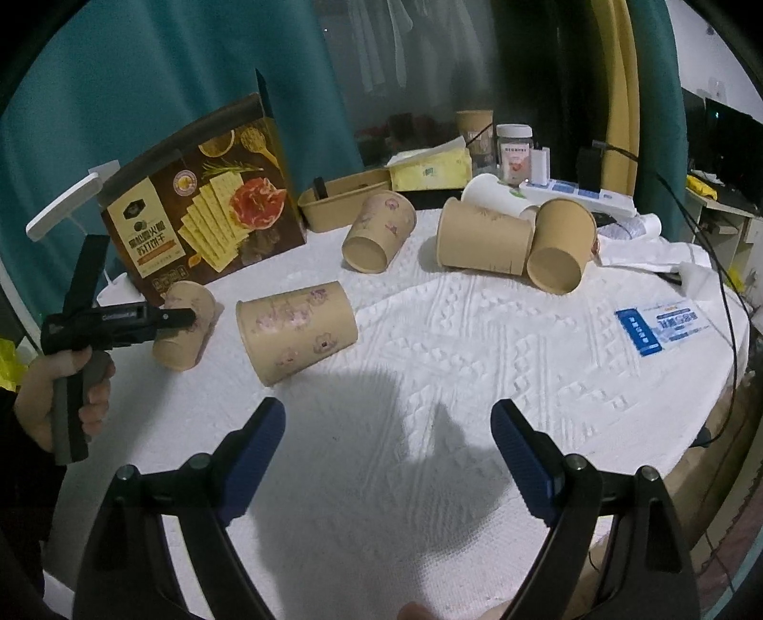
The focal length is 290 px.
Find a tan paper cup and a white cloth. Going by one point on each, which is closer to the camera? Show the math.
Tan paper cup: pixel (292, 330), depth ≈ 20.0 cm
White cloth: pixel (387, 500), depth ≈ 14.6 cm
Compare the depths: 14.6 < 20.0
Closer: white cloth
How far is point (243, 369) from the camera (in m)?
0.25
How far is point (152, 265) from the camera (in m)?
0.37
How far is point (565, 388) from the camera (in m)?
0.17
